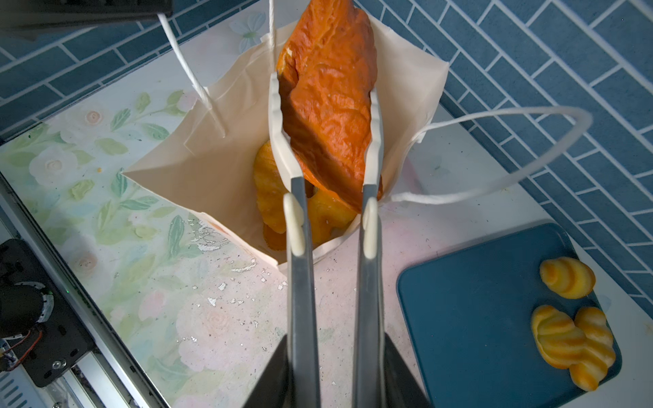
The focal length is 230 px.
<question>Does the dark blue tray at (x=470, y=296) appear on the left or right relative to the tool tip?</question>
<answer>right</answer>
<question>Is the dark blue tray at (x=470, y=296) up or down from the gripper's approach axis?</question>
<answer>down</answer>
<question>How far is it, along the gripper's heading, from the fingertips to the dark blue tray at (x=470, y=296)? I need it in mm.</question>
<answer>245</answer>
